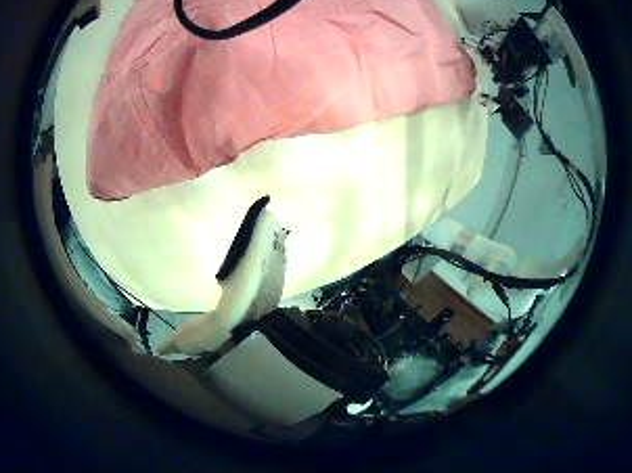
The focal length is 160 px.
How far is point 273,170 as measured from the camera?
160 millimetres

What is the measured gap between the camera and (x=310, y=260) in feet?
0.92

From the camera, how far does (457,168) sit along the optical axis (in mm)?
311

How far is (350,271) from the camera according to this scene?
351 millimetres

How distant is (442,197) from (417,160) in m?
0.20

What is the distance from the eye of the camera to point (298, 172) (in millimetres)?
172

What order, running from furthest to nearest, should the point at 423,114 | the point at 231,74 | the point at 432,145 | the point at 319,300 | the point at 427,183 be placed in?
the point at 319,300 > the point at 427,183 > the point at 432,145 > the point at 423,114 > the point at 231,74

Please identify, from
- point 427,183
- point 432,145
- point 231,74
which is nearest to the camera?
point 231,74

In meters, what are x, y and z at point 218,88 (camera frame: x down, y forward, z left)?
(-0.094, 0.067, 0.075)

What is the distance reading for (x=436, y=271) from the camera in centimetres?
145.2

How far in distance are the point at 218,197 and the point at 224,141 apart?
0.08 metres

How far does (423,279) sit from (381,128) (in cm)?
174.4

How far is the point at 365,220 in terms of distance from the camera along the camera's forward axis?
0.27m

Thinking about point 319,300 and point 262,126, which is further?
point 319,300

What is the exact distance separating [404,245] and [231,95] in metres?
0.55

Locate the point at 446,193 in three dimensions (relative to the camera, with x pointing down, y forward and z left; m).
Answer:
(-0.076, 0.350, -0.355)

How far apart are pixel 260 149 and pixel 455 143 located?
42.2 centimetres

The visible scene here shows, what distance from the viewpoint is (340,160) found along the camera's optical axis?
0.586ft

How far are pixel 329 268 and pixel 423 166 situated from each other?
263 mm

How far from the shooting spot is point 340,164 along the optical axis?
18.2 cm

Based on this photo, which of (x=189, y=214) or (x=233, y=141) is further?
(x=189, y=214)

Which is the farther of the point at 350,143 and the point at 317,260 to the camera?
the point at 317,260

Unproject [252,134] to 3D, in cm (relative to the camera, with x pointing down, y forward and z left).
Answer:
(-7.0, 9.6, 5.0)
